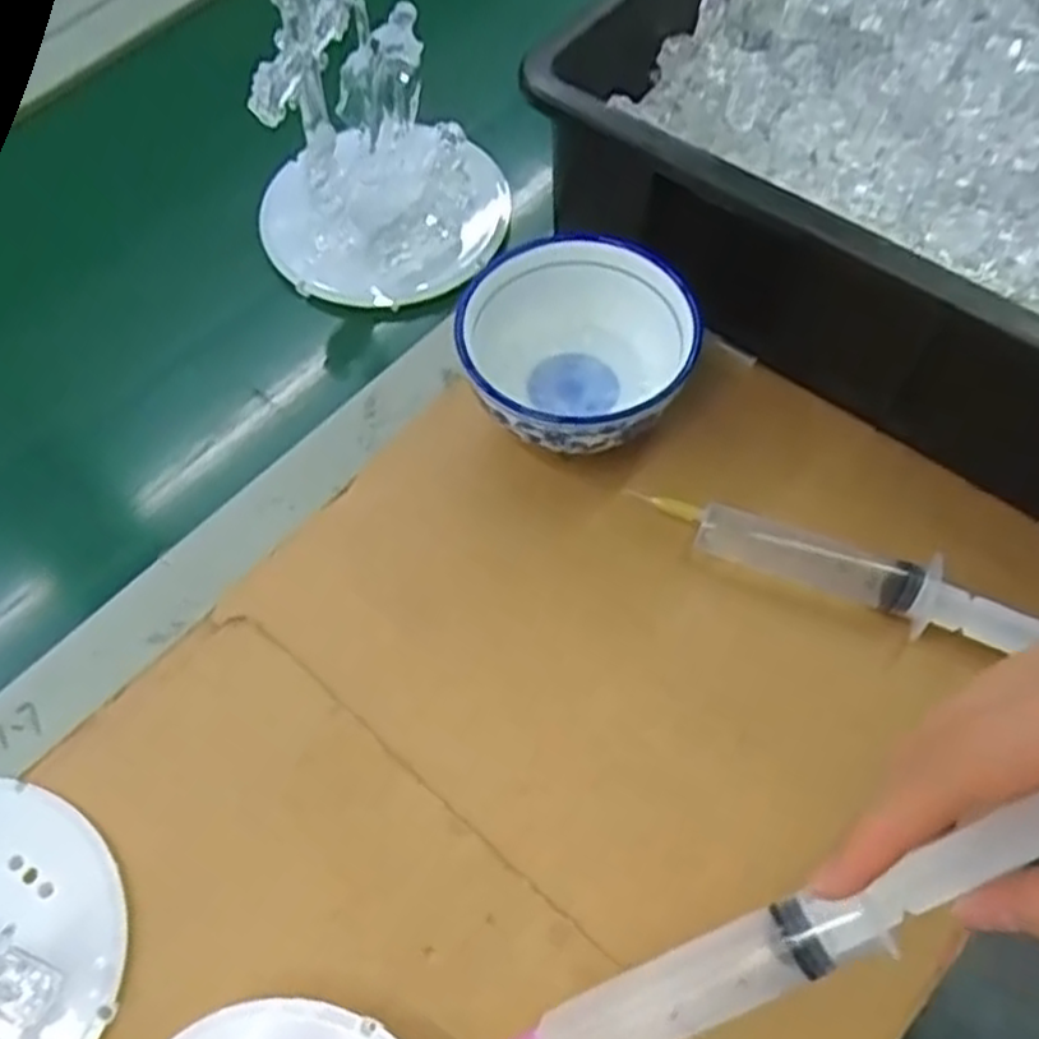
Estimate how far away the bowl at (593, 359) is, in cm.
39.4
